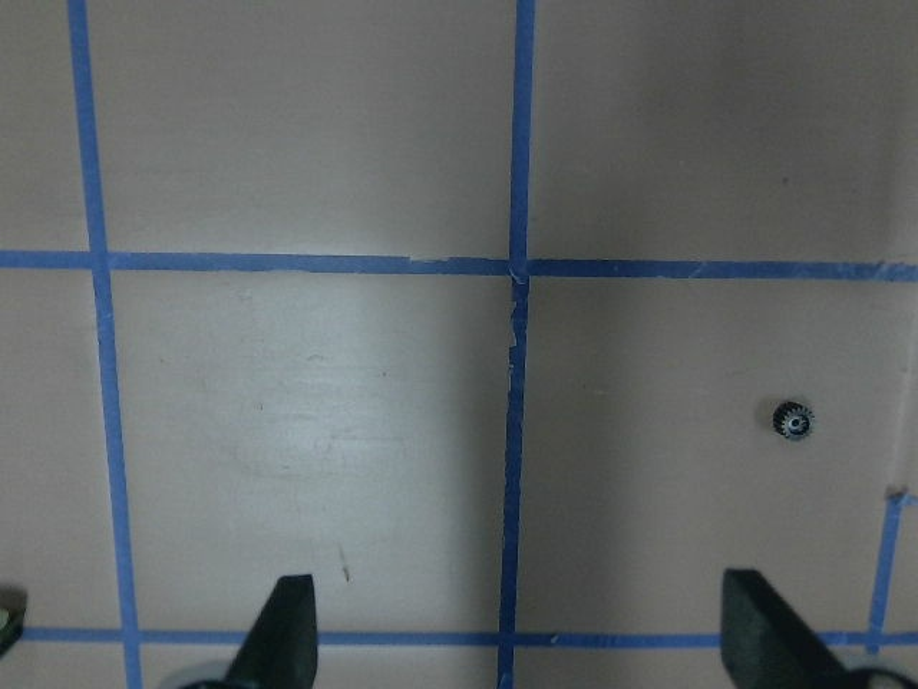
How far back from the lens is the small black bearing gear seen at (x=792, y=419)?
40.1 centimeters.
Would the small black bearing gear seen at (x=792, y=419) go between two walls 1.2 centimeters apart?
Nope.
